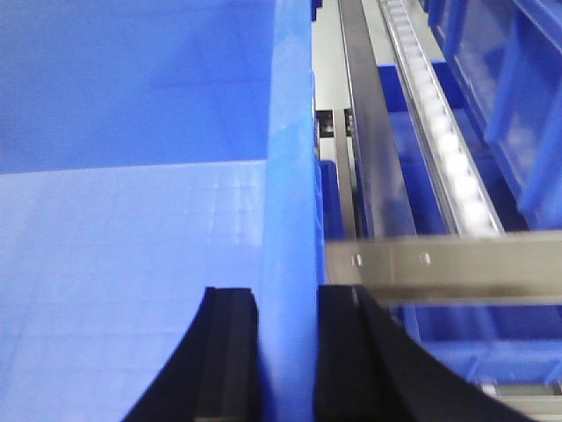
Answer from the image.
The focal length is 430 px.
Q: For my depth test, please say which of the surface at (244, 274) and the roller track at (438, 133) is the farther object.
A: the roller track at (438, 133)
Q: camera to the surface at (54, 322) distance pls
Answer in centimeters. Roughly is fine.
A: ~29 centimeters
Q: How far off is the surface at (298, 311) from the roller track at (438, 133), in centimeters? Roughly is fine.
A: ~45 centimeters
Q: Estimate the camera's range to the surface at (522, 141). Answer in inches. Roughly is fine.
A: ~16 inches
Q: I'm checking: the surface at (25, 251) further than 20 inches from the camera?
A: no
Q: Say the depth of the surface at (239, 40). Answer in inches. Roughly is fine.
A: ~10 inches
